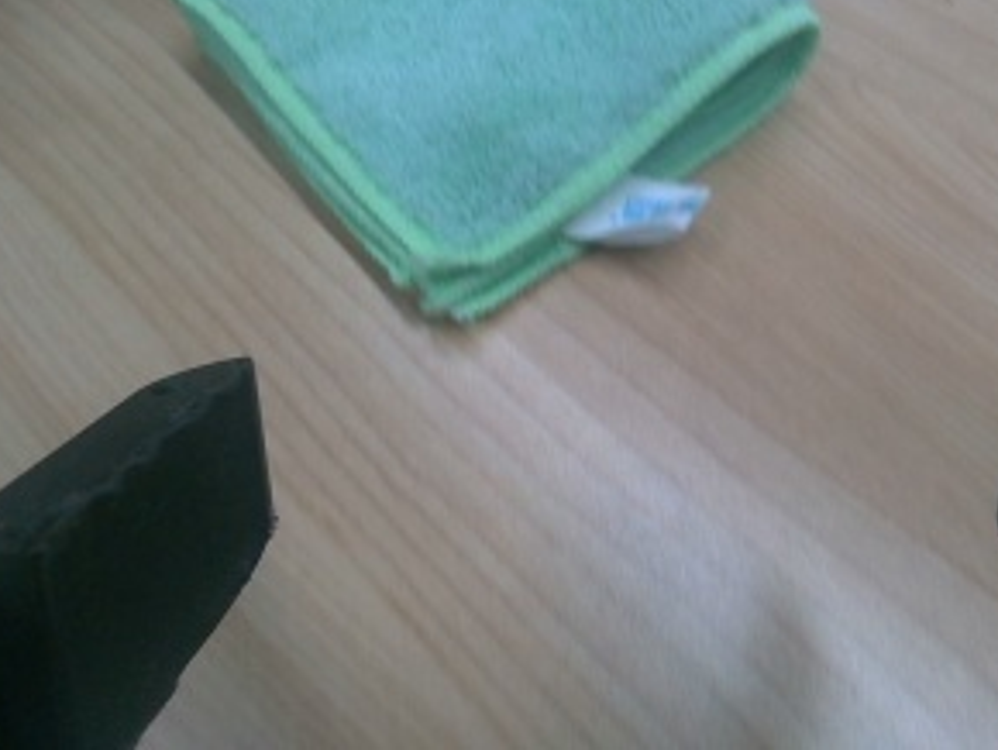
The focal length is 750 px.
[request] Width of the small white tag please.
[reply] 0.016 metres.
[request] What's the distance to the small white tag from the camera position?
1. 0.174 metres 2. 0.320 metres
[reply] 1. 0.174 metres
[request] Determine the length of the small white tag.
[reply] 0.026 metres.
